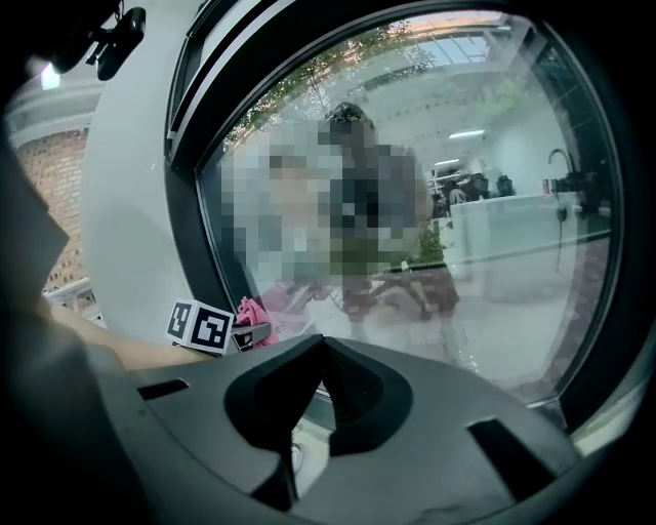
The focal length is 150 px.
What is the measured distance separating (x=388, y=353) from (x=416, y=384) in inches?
1.15

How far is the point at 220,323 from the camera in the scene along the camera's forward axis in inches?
7.67

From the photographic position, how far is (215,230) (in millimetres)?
423

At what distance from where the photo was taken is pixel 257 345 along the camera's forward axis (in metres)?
0.277

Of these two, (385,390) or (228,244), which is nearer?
(385,390)

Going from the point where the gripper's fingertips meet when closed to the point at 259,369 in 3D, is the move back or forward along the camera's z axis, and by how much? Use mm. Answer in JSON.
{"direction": "back", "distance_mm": 49}

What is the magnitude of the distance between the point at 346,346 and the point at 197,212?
1.758 ft

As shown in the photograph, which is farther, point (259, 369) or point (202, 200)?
point (202, 200)

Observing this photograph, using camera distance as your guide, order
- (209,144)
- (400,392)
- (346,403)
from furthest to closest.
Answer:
1. (209,144)
2. (346,403)
3. (400,392)

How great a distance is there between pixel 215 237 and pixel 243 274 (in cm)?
15.3

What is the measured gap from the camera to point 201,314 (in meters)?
0.174

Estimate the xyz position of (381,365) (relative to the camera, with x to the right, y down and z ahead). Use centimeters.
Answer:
(2.7, 4.9, 6.2)

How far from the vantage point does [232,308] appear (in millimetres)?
463

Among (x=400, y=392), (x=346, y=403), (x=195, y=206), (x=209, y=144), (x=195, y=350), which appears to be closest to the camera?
(x=400, y=392)

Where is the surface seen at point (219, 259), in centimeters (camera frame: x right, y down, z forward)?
(-32.9, -0.1, 43.6)

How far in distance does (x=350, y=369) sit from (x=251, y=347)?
265mm

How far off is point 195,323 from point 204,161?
458 mm

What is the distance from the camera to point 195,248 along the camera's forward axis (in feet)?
1.256

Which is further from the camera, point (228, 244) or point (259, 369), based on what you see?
point (228, 244)

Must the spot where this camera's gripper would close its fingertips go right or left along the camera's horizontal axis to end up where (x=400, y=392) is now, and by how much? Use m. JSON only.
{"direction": "right", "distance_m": 0.035}

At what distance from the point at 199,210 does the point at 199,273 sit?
19.2 cm

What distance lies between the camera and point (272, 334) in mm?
315

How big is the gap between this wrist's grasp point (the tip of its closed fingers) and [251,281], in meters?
0.480

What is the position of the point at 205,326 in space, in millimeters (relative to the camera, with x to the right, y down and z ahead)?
(-164, 92, 174)

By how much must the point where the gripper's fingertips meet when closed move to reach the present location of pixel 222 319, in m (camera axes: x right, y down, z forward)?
(-0.144, 0.036, 0.093)

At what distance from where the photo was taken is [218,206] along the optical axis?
0.418 metres

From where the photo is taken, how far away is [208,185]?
387mm
